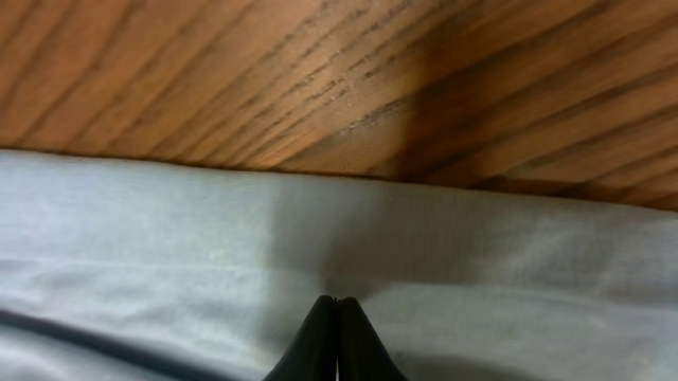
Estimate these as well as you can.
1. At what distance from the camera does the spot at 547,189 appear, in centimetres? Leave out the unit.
8.2
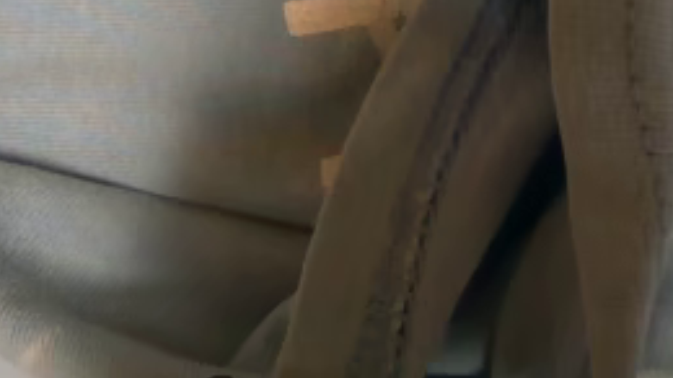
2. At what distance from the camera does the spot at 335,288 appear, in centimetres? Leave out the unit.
9.8
